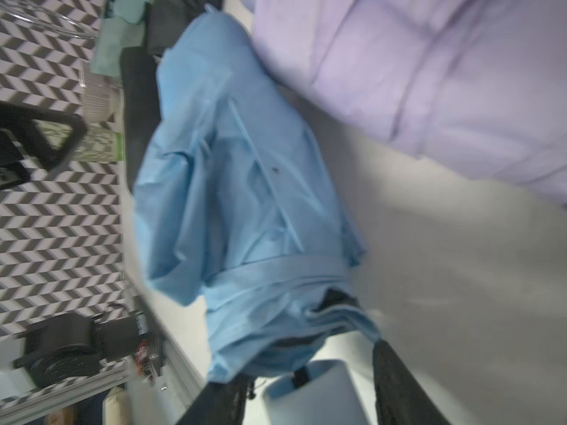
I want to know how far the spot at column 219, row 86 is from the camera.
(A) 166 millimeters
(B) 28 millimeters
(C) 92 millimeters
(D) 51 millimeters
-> (C) 92 millimeters
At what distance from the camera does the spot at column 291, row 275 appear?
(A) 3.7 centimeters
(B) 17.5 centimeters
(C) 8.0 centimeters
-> (C) 8.0 centimeters
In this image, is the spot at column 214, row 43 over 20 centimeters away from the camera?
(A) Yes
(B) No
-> (B) No
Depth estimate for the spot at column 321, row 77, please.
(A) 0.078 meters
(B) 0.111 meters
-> (A) 0.078 meters
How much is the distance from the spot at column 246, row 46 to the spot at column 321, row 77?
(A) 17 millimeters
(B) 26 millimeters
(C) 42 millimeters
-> (C) 42 millimeters
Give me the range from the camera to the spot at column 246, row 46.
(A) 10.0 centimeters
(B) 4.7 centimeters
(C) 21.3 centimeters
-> (A) 10.0 centimeters
